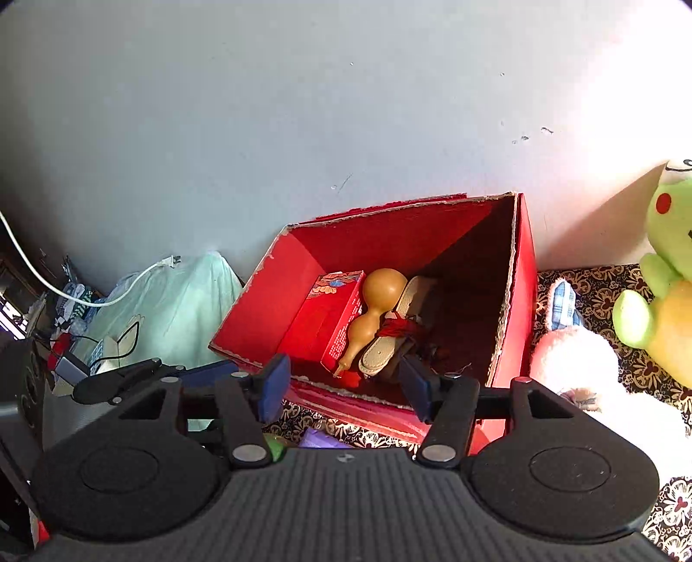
The small red patterned packet at x=322, y=324 — depth in cm? Leave out the unit.
=> 34.1
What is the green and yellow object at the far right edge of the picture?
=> A plush toy
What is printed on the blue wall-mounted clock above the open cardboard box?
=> There is no clock above the box, only a bare, pale wall with a few marks.
What distance separates the pale green bag at x=182, y=298 from the camera in cm? Leave out the unit.
=> 44.8
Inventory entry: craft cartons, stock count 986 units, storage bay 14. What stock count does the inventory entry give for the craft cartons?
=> The entry gives a stock count of 986 units.
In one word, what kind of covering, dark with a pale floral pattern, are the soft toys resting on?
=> Fabric
